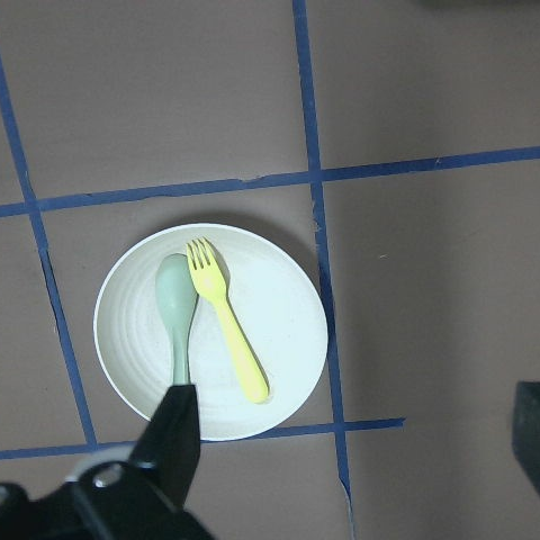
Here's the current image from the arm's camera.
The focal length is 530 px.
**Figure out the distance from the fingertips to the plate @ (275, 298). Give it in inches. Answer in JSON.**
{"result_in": 12.2}

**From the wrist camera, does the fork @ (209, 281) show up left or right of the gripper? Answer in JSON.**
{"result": "left"}

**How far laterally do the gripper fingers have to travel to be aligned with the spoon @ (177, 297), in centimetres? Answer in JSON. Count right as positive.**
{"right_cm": -13.6}

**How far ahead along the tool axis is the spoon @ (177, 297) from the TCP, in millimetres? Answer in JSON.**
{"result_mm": 277}

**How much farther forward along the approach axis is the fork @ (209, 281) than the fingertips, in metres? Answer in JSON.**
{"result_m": 0.277}

